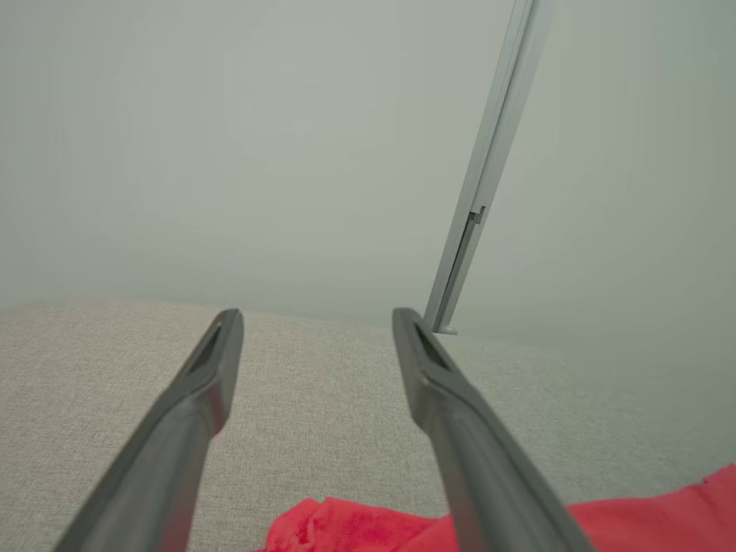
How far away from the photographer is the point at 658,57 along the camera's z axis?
0.703 m

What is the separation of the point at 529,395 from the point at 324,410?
0.216 meters

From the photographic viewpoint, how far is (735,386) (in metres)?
0.559

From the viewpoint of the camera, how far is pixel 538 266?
82.2 centimetres

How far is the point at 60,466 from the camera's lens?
0.206 metres

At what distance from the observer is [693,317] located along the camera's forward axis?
3.027ft

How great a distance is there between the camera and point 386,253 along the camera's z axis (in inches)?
29.60

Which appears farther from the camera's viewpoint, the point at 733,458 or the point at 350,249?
the point at 350,249

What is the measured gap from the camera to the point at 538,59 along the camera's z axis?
0.677 metres

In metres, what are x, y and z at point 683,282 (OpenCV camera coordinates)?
(0.696, 0.015, 0.883)

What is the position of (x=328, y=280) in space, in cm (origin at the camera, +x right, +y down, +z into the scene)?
(-7.9, 1.0, 75.3)

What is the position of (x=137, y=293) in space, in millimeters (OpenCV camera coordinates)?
(-456, 33, 697)

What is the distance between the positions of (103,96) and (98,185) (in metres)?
0.147

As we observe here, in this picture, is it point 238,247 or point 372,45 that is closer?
point 372,45

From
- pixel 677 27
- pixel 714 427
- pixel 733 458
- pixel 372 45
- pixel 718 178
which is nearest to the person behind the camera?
pixel 733 458

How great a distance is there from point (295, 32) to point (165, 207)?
366mm

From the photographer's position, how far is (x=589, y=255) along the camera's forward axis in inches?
32.59

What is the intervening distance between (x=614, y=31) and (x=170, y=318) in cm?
83.9

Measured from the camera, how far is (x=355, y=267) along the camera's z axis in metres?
0.753

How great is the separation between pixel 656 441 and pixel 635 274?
23.86 inches

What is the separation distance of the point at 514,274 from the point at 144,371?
2.378 ft

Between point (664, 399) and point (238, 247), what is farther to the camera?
point (238, 247)

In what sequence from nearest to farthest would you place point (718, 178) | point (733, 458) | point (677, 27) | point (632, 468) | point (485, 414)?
point (485, 414) < point (632, 468) < point (733, 458) < point (677, 27) < point (718, 178)
